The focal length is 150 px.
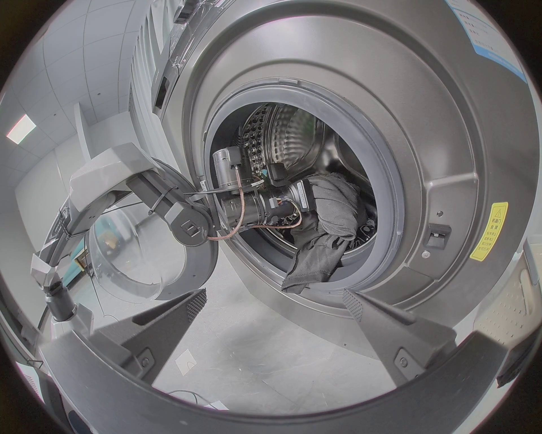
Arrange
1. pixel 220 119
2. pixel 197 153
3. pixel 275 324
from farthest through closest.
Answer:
pixel 275 324 → pixel 197 153 → pixel 220 119

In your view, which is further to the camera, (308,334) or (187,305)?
(308,334)

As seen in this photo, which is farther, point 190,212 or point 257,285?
point 257,285

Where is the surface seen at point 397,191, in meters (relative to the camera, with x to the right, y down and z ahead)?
(0.096, -0.019, 0.090)

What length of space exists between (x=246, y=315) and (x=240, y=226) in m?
0.533

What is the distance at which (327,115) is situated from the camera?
0.094 meters

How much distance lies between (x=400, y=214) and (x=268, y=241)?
0.299 m

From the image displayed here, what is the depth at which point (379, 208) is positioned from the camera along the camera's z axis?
107mm

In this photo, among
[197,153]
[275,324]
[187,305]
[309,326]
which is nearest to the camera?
[187,305]

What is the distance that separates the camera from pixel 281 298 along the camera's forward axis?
37.5 centimetres

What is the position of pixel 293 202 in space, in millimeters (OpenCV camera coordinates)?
(34, -23, 232)

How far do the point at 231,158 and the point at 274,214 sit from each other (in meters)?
0.102

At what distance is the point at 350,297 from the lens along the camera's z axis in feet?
0.286

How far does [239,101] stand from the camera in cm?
13.1

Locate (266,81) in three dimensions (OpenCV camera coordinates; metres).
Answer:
(-0.005, -0.125, 0.106)

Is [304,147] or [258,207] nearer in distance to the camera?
[258,207]

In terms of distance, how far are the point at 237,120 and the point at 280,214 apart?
158 millimetres

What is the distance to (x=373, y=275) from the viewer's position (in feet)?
0.467

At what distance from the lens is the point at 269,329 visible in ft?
1.535

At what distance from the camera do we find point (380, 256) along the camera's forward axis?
127mm

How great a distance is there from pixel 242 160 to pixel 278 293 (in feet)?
1.111

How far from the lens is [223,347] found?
1.407 feet

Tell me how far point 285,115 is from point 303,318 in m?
0.626
